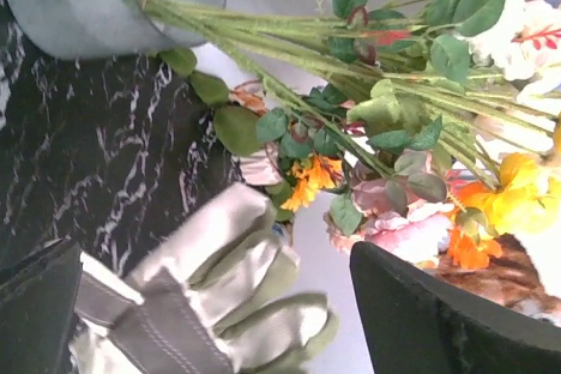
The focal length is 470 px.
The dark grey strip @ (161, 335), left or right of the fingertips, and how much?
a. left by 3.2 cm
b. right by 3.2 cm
a

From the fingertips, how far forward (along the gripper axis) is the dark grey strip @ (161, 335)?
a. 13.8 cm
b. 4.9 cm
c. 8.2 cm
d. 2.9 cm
d

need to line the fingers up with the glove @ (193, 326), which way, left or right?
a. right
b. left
b

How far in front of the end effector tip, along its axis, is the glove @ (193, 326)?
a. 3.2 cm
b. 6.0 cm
a

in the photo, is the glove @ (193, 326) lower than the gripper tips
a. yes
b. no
a

